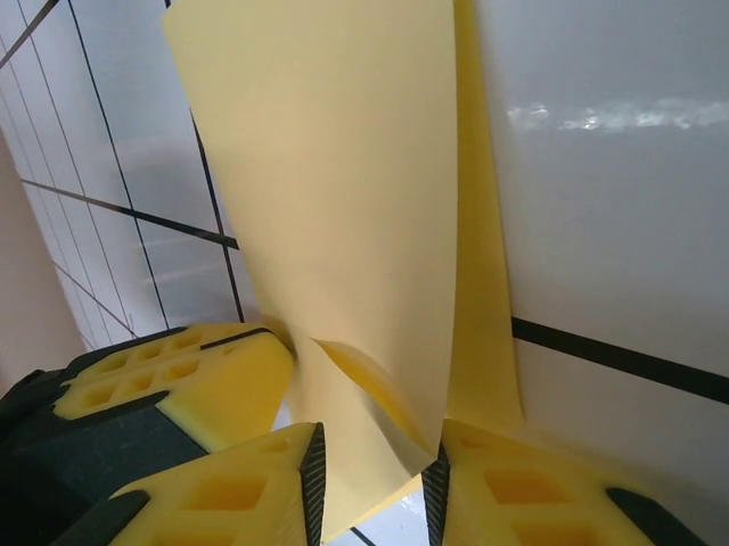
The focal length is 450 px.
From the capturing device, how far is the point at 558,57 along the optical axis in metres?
0.060

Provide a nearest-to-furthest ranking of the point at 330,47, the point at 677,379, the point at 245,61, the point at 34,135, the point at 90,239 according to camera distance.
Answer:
the point at 677,379 → the point at 330,47 → the point at 245,61 → the point at 90,239 → the point at 34,135

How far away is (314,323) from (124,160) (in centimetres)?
14.8

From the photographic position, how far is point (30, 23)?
25.3 centimetres

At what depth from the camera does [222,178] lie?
0.461 feet

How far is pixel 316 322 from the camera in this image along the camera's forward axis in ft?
0.415

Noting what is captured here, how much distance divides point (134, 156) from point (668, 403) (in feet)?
0.692

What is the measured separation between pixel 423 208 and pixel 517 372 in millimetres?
35

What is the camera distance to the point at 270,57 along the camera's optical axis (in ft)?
0.335

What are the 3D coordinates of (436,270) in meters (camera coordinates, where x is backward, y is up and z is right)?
(-0.085, 0.001, 0.014)

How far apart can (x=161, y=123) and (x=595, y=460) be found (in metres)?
0.170

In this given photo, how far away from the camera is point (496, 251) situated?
0.078 metres

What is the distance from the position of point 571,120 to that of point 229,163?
0.330 feet

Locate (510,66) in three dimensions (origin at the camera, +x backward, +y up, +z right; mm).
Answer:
(-65, 31, 21)

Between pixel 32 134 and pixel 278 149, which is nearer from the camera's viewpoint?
pixel 278 149

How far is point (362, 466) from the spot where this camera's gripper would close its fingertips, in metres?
0.037

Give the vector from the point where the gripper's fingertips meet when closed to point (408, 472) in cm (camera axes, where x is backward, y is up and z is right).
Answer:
(-1.0, -1.1, 0.8)

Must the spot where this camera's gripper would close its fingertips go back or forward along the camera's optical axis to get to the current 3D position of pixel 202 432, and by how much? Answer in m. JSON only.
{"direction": "forward", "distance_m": 0.025}

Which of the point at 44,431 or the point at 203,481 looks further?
the point at 44,431

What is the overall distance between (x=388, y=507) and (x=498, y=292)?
89 millimetres

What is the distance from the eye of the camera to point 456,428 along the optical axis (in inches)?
3.27

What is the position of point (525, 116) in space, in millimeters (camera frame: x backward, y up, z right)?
(-66, 24, 24)

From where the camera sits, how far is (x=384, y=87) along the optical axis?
80 mm

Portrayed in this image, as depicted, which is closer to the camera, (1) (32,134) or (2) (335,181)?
(2) (335,181)

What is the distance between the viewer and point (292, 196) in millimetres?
114

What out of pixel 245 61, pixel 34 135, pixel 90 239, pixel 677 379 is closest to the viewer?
pixel 677 379

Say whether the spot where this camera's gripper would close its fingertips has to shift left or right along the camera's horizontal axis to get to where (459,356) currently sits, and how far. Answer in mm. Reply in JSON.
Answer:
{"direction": "right", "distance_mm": 17}
